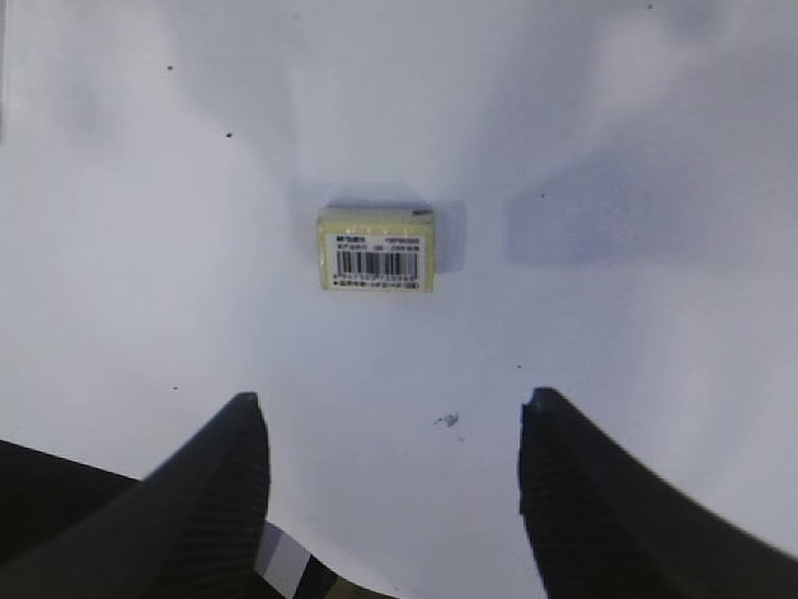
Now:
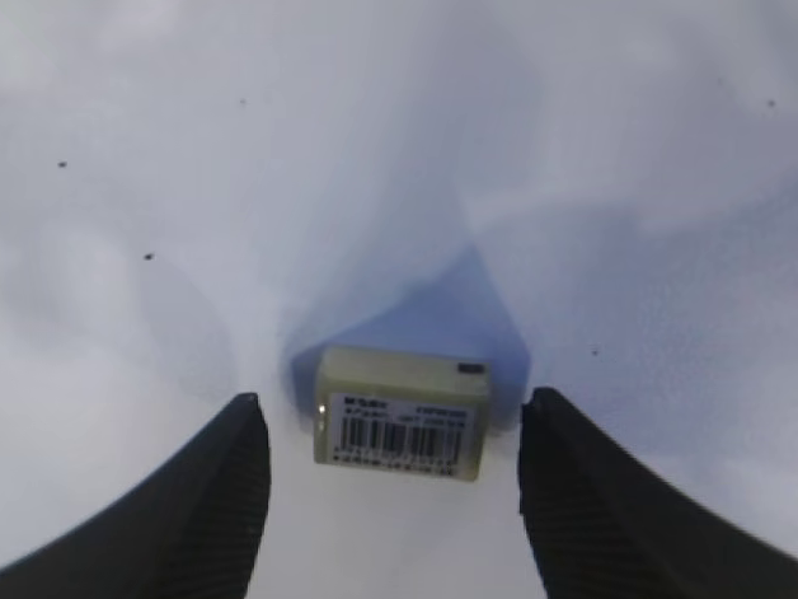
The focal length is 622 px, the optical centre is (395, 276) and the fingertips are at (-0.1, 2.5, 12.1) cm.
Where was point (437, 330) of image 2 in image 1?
[401, 187]
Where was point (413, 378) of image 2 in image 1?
[384, 219]
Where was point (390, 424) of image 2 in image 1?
[369, 253]
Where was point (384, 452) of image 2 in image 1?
[367, 275]
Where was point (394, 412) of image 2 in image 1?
[370, 244]
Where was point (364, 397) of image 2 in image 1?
[349, 235]
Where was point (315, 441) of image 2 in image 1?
[320, 272]
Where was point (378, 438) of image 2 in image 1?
[362, 265]
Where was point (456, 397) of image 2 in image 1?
[412, 230]
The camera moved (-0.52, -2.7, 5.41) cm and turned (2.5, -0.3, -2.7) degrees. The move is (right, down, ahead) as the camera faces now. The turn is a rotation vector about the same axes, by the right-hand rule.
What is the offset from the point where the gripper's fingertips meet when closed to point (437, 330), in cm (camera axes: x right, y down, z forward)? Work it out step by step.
Same point in image 1: (401, 187)
Lens distortion: small
With the camera's turn undone = (401, 187) rotated by (-2.5, 0.3, 2.7) degrees = (408, 215)
Parallax in y = 215 - 330 = -115 px
Pixels from centre = 215 - 276 = -61 px
Depth = (focal length * move down - pixels from centre * move ahead) / parallax = (622 * (-2.7) - (-61) * 5.41) / (-115) = (-1679.4 - (-330.01)) / (-115) = -1349.39 / (-115) = 11.7 cm
Right of the camera = (x - centre x) * depth / focal length = (437 - 395) * 11.7 / 622 = 0.8 cm
Down from the camera = (y - centre y) * depth / focal length = (330 - 276) * 11.7 / 622 = 1.0 cm
From the fingertips = (right, down, depth) - fingertips = (0.8, 1.0, 11.7) - (-0.1, 2.5, 12.1) = (0.9, -1.5, -0.4) cm
Is that point where the fingertips would close? maybe
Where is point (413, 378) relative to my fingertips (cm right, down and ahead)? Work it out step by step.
Same point in image 1: (384, 219)
Lens distortion: small
With the camera's turn undone = (384, 219) rotated by (-2.5, 0.3, 2.7) degrees = (389, 246)
Parallax in y = 246 - 378 = -132 px
Pixels from centre = 246 - 276 = -30 px
Depth = (focal length * move down - pixels from centre * move ahead) / parallax = (622 * (-2.7) - (-30) * 5.41) / (-132) = (-1679.4 - (-162.3)) / (-132) = -1517.1 / (-132) = 11.5 cm
Right of the camera = (x - centre x) * depth / focal length = (413 - 395) * 11.5 / 622 = 0.3 cm
Down from the camera = (y - centre y) * depth / focal length = (378 - 276) * 11.5 / 622 = 1.9 cm
From the fingertips = (right, down, depth) - fingertips = (0.3, 1.9, 11.5) - (-0.1, 2.5, 12.1) = (0.4, -0.6, -0.6) cm
Is that point where the fingertips would close? yes
